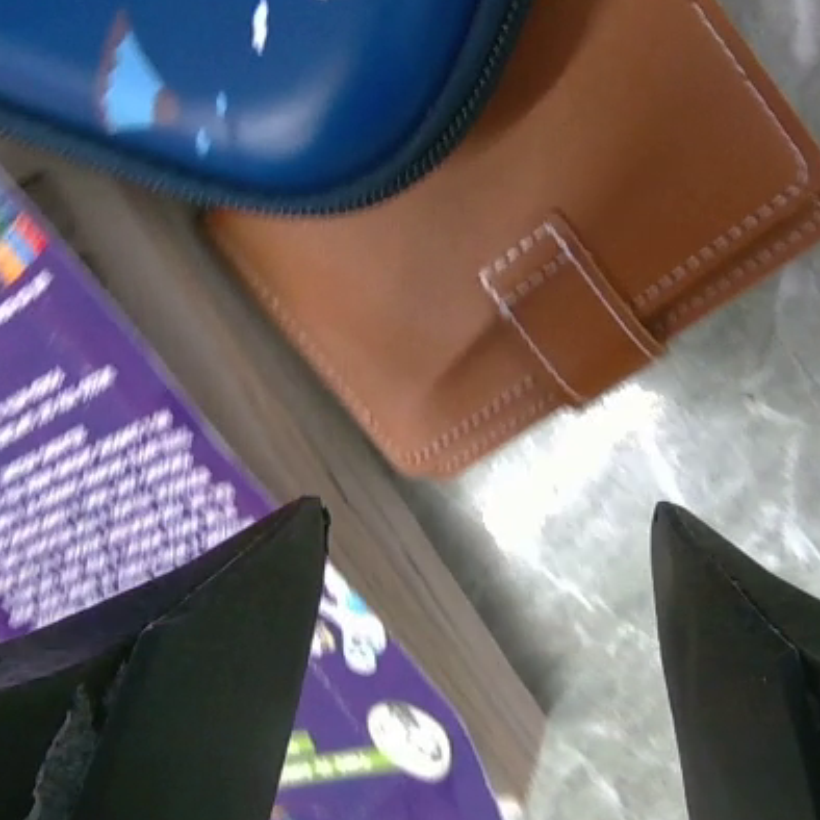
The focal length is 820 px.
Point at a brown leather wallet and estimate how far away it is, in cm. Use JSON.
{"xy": [635, 177], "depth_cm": 14.1}
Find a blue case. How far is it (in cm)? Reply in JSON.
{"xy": [271, 67], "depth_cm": 11.2}
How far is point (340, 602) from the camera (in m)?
0.182
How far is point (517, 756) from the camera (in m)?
0.207
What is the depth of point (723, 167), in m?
0.137
